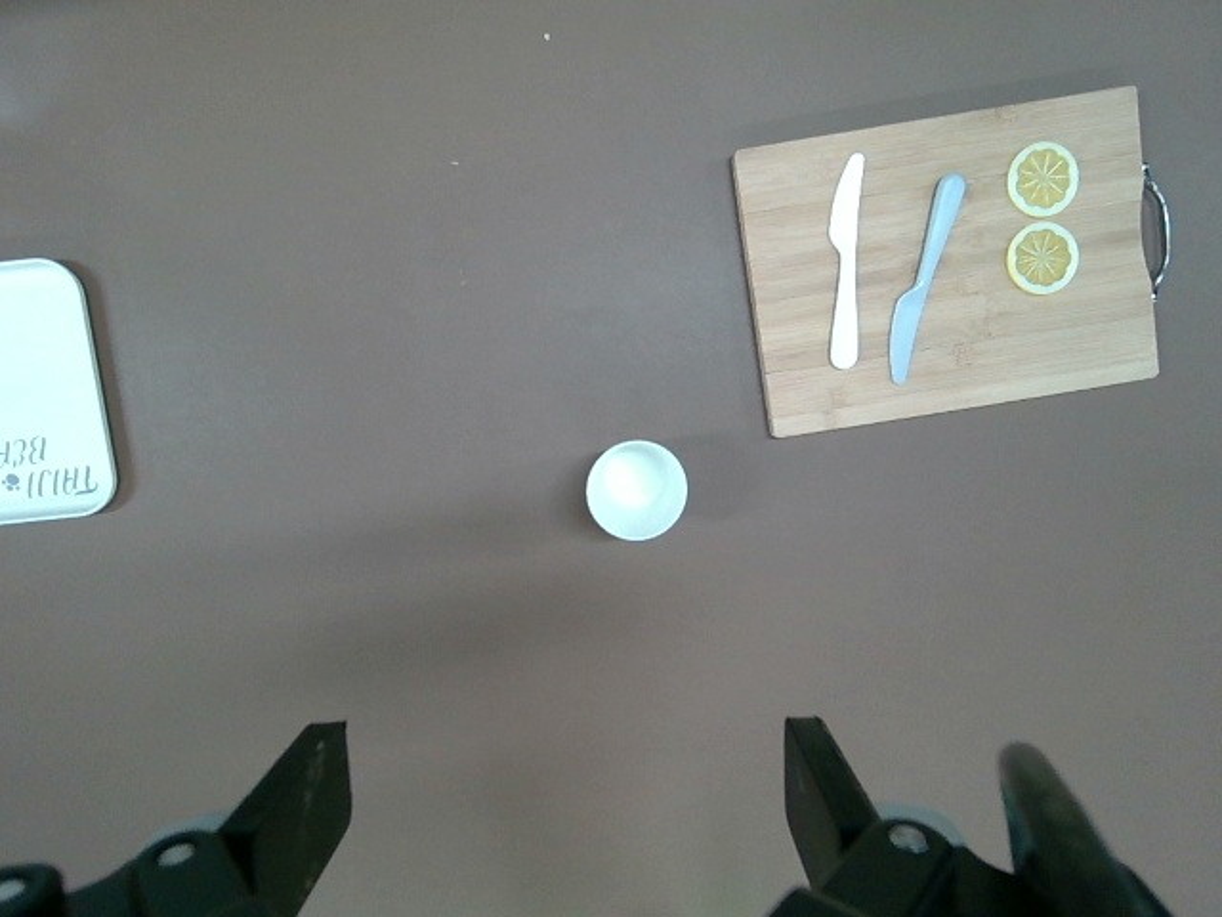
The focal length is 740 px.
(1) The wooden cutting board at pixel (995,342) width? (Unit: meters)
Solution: Approx. 0.328 meters
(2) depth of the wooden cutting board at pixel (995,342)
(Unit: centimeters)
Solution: Approx. 61.4 centimeters
